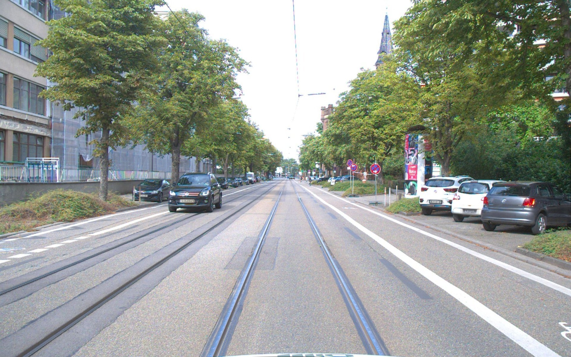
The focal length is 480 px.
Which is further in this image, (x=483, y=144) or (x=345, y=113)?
(x=345, y=113)

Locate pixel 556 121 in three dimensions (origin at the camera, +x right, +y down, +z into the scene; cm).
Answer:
(1018, -195, 1833)

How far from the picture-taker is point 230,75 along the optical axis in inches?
1310

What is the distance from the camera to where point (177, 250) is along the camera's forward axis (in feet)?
32.3

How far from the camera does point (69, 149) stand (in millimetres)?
43914

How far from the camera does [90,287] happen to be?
655 centimetres

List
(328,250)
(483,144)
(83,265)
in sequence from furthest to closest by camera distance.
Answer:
(483,144)
(328,250)
(83,265)

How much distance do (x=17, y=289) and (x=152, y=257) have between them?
2747mm

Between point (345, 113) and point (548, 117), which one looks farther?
point (345, 113)

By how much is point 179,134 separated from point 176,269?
3017 cm

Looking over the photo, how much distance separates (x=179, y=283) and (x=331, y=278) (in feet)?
7.32

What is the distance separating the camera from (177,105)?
32189 mm

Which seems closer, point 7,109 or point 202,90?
point 202,90

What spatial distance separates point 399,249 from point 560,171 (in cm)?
1485

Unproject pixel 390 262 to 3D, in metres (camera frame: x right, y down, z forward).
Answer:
(1.84, 1.52, 8.85)

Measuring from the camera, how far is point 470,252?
10.4m

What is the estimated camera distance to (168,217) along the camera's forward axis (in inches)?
705

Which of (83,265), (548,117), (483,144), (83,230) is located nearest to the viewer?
(83,265)

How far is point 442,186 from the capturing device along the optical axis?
19.7 m

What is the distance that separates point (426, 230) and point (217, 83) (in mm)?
21797

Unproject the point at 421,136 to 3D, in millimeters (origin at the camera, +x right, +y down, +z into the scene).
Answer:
(7524, -2130, 27491)

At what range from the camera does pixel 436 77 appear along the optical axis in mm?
24498

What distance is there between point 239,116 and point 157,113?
1292 inches
